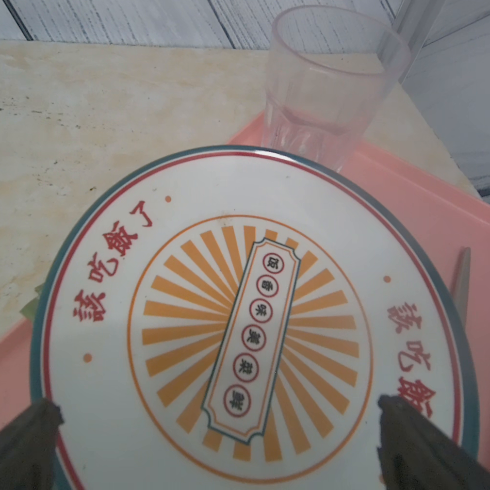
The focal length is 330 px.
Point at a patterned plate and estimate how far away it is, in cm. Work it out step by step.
Position in the image: (245, 301)
Endpoints: (36, 317), (457, 316)
Size in pixels = √((457 − 36)² + (317 − 316)²) = 421 px
Physical size ≈ 20.0 cm
Distance = focal length × physical size ÷ size in pixels = 330 × 20.0 ÷ 421 = 15.7 cm
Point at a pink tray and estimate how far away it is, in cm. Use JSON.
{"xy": [449, 220], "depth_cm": 24.3}
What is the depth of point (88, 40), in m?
0.374
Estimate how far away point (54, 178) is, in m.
0.236
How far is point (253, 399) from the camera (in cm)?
14.9
